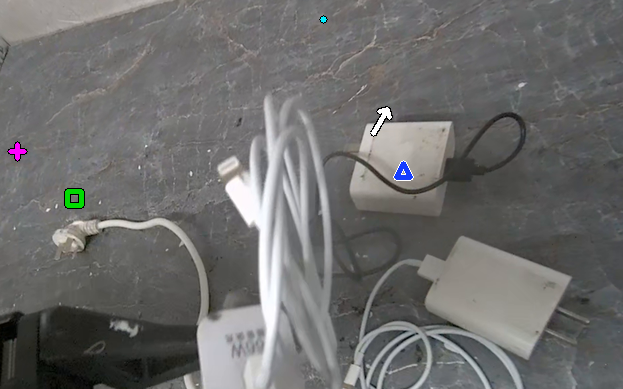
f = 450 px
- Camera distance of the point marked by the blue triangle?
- 32.1 centimeters
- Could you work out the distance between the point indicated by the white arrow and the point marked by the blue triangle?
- 8.1 centimeters
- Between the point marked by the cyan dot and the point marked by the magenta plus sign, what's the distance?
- 43.3 centimeters
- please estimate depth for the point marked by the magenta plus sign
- 57.2 centimeters
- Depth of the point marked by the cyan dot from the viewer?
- 45.9 centimeters
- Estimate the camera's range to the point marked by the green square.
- 48.1 centimeters
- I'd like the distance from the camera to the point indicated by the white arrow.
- 38.7 centimeters
